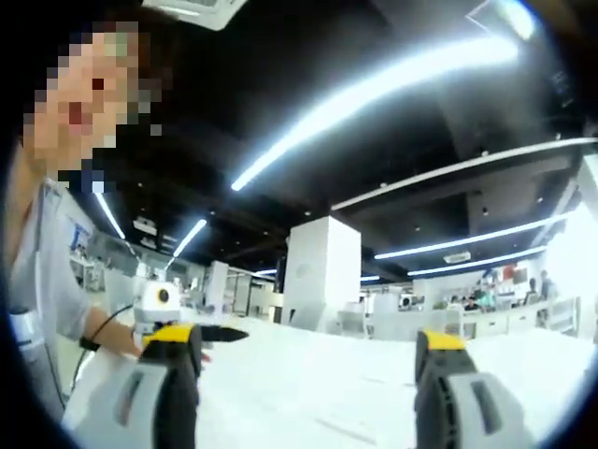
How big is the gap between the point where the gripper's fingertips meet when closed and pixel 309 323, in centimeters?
170.2

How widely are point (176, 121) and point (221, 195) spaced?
1.685m

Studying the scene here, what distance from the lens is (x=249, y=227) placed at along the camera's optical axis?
13.283 feet

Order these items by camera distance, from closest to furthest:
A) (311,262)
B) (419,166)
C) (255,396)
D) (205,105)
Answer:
(255,396) < (205,105) < (419,166) < (311,262)

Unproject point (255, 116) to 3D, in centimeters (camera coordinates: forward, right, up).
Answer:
(192.8, -61.1, 146.3)

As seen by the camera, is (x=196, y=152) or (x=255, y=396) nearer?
(x=255, y=396)

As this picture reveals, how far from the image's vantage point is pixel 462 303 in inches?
180.81

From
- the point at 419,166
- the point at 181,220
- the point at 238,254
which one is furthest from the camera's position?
the point at 238,254

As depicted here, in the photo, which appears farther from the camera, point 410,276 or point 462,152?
point 410,276

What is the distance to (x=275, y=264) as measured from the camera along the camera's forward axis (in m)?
5.299

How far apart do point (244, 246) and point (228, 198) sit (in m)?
1.924

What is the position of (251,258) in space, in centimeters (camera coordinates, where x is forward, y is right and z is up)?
(539.1, -156.8, -51.5)

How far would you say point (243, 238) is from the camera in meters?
4.793

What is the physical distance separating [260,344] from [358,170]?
8.385ft

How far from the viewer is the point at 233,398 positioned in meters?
0.226

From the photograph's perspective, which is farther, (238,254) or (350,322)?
(238,254)

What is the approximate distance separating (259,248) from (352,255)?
2.489 meters

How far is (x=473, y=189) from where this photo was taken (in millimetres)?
2322

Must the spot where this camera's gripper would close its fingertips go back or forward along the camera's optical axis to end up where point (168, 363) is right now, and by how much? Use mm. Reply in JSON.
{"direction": "back", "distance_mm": 77}

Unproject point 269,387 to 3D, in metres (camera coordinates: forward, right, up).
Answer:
(0.302, -0.074, -0.289)

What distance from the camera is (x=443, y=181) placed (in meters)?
2.405

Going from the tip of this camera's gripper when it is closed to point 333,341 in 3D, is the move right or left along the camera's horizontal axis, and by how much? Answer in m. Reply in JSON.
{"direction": "right", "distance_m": 0.125}

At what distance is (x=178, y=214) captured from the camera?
3.936 meters

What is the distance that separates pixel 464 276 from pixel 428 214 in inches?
141.86

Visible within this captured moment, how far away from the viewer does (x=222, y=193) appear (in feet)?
10.743

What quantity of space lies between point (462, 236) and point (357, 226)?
8.963 feet

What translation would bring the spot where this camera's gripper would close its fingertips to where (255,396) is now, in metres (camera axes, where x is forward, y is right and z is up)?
(0.125, -0.101, -0.213)
